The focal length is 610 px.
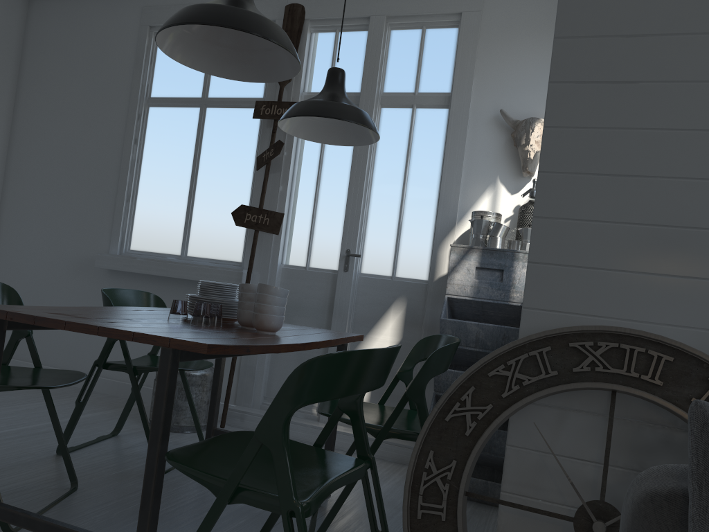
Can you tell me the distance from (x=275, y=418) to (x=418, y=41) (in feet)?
12.6

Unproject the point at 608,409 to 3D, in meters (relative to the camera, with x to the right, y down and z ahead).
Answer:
(0.78, 0.40, 1.88)

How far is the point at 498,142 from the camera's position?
4.40 m

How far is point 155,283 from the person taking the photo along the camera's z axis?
210 inches

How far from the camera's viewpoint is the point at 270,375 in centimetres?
494

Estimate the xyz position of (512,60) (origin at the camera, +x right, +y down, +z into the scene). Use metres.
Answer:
(1.13, -1.55, 4.40)

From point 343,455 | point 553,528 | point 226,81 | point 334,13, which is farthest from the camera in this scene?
point 226,81

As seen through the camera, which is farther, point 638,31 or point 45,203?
point 45,203

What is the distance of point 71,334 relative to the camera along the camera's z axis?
560 centimetres

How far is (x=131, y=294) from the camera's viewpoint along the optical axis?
13.0 feet

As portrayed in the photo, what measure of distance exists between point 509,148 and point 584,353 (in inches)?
110

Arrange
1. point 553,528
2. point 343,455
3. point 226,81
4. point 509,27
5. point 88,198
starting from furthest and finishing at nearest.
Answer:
point 88,198 → point 226,81 → point 509,27 → point 343,455 → point 553,528

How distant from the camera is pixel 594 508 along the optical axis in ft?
5.75

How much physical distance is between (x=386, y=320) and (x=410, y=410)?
1.45 meters

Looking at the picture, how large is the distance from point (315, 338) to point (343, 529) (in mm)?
981

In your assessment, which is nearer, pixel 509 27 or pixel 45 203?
pixel 509 27

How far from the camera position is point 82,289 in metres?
5.60

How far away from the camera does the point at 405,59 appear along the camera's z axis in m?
4.75

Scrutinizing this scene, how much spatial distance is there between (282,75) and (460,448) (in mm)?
1994

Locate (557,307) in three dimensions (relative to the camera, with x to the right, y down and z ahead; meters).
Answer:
(0.64, 0.10, 1.95)

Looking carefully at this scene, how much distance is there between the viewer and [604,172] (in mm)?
1928

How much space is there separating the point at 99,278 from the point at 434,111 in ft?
10.8
